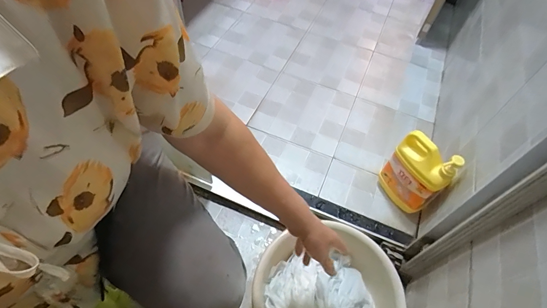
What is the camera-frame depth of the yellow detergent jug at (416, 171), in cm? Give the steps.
Edge pixels: (437, 146), (394, 204)
Actual size parallel to the image plane ≈ 18.9 cm
Size in the image = √((437 − 394)² + (204 − 146)²) = 72 px
Focal length ≈ 310 px
Depth = focal length × actual size / size in the image = 310 × 18.9 / 72 = 81.4 cm
